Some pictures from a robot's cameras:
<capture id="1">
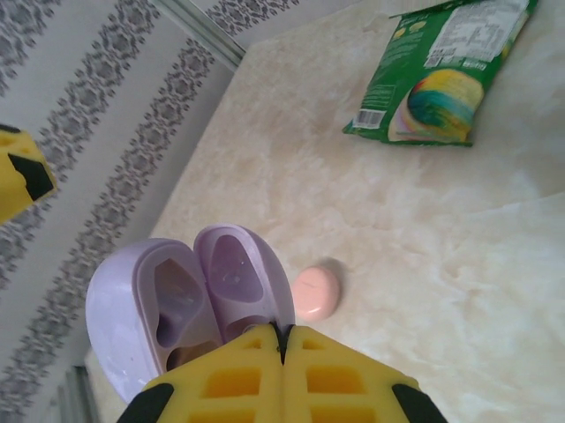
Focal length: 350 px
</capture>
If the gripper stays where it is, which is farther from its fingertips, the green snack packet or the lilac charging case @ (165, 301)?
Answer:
green snack packet
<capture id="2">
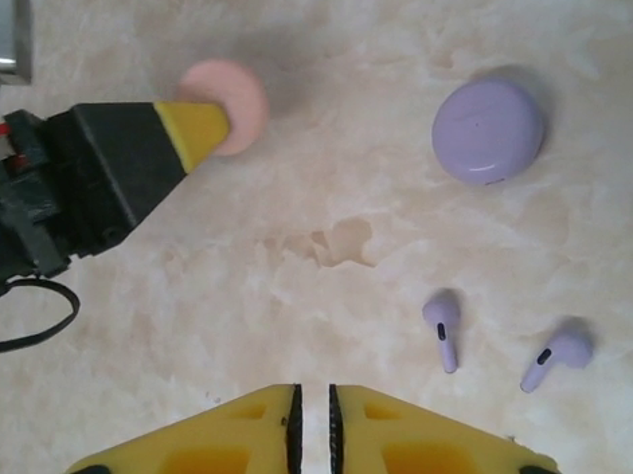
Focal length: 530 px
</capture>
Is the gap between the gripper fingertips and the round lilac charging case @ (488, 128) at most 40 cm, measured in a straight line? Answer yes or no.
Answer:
yes
